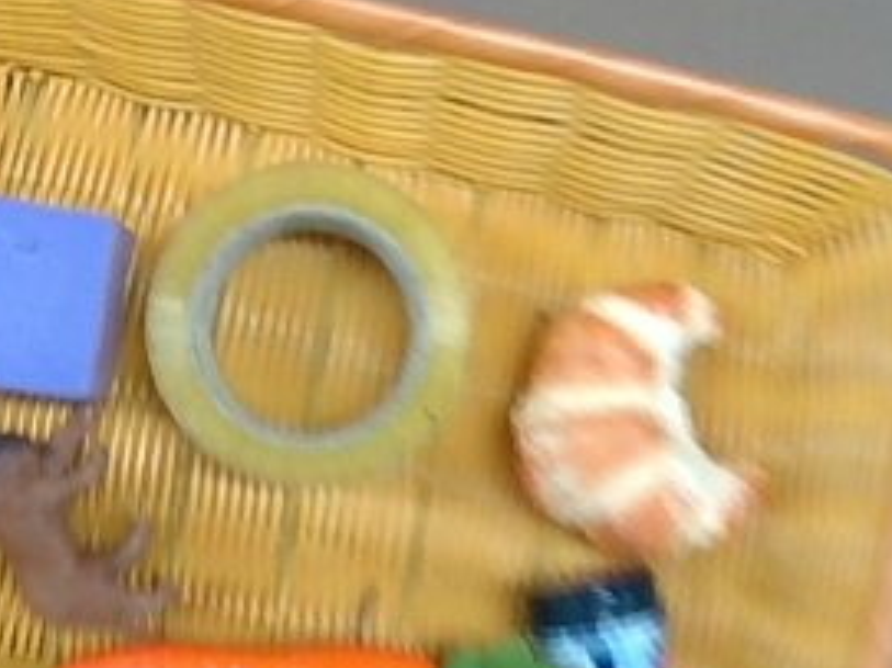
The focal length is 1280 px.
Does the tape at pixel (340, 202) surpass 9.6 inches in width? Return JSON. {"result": false}
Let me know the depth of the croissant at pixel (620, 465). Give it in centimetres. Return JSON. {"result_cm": 44.4}
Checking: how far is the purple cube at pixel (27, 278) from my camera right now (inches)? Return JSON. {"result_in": 16.7}
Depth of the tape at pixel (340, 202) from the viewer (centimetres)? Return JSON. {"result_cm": 43.8}
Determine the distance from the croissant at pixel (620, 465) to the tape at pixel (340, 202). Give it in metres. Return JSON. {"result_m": 0.133}
